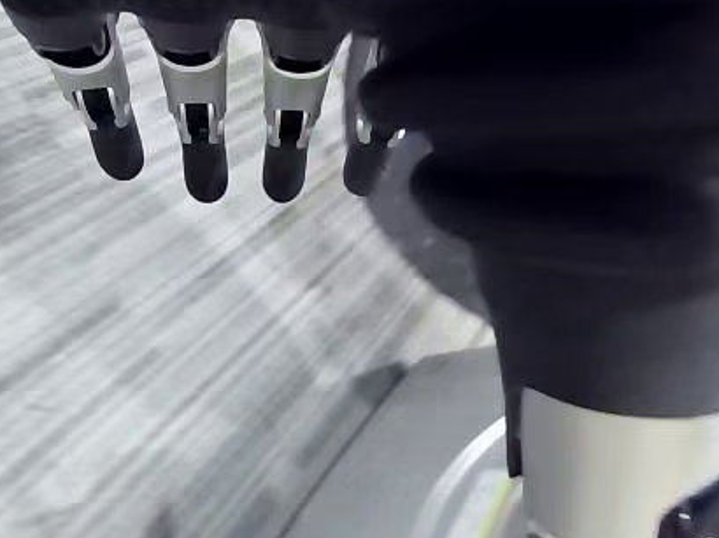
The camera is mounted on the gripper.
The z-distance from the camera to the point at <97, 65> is 121 mm.
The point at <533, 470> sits 103 mm from the camera.
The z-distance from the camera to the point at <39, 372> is 450 mm.
